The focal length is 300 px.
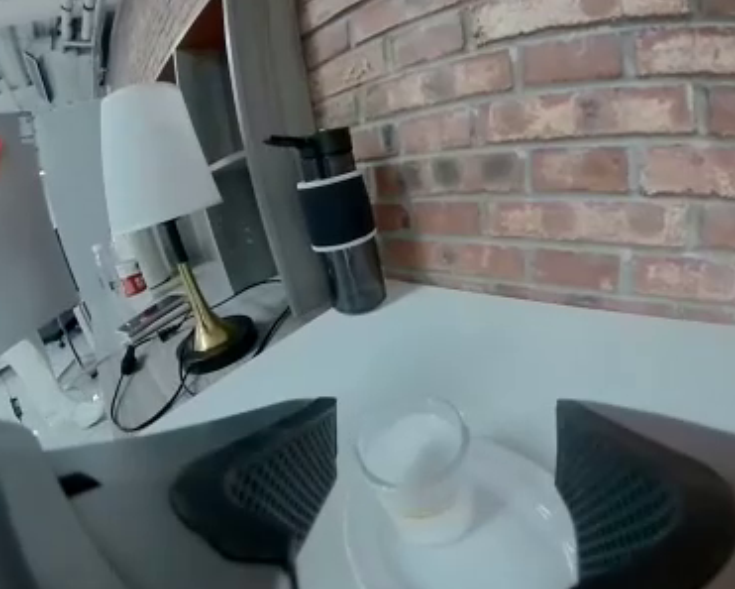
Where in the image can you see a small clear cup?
(417, 469)

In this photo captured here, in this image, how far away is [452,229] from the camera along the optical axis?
15.06 inches

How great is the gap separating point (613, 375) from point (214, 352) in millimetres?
480

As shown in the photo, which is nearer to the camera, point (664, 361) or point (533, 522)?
point (533, 522)

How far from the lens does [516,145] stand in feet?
0.901

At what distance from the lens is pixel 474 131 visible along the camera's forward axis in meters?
0.300

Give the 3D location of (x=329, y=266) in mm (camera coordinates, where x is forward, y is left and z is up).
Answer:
(401, 50, 36)

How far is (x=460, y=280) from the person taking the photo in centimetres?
41.2

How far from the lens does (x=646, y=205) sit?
8.09 inches

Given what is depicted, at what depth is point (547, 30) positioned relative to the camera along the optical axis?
0.192 meters

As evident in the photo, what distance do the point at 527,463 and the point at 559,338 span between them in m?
0.162

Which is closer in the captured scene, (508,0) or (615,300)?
(508,0)

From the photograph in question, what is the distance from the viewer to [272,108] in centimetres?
40.9

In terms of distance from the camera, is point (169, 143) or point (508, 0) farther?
point (169, 143)

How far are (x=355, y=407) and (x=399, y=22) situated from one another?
1.475 ft

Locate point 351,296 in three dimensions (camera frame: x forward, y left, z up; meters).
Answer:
(0.413, 0.022, -0.003)

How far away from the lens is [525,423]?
20.7 cm

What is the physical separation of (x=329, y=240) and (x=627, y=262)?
0.351 metres
